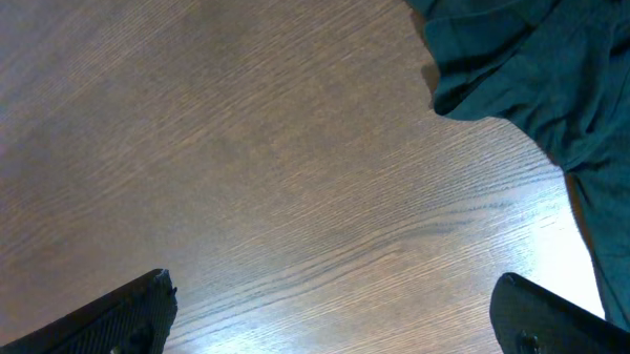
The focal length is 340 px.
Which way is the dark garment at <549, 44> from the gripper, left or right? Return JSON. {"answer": "right"}
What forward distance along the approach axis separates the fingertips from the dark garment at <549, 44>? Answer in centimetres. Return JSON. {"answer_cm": 18.2}
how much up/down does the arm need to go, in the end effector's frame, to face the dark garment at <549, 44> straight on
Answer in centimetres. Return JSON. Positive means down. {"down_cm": -4.9}
